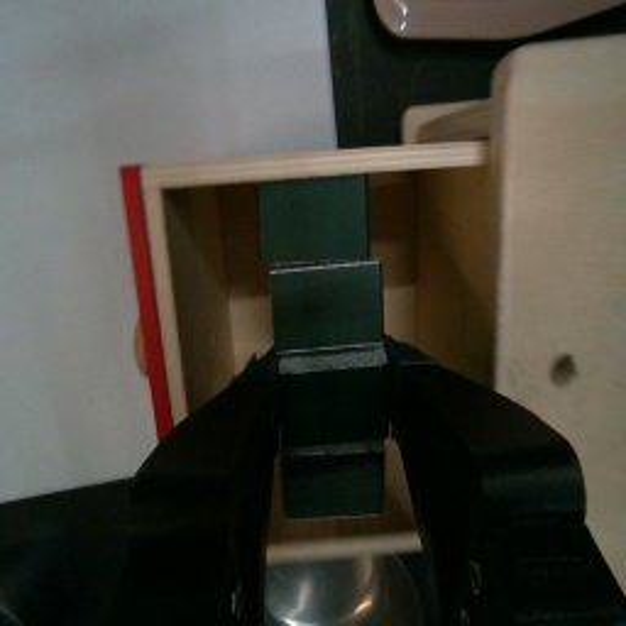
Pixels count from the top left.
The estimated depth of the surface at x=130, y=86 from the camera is 211 mm.
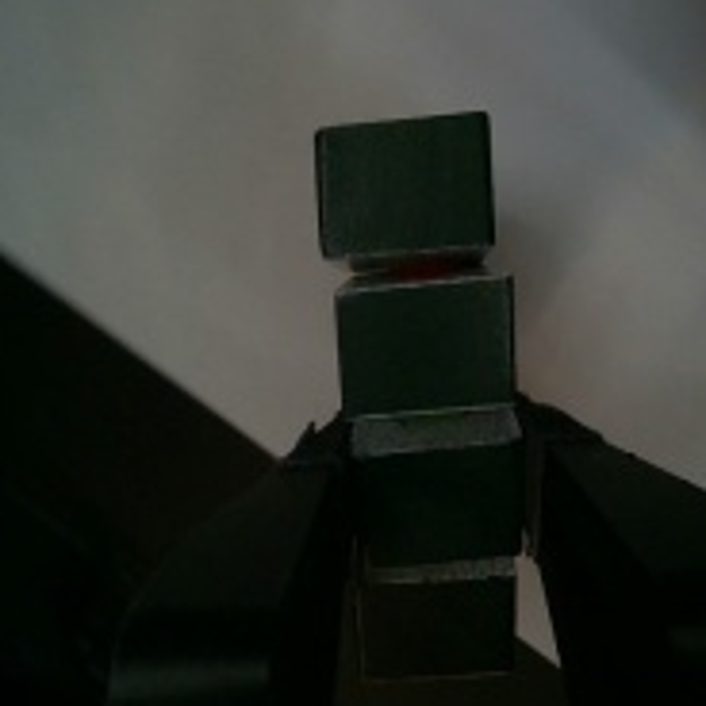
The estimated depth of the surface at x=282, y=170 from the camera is 194 mm.
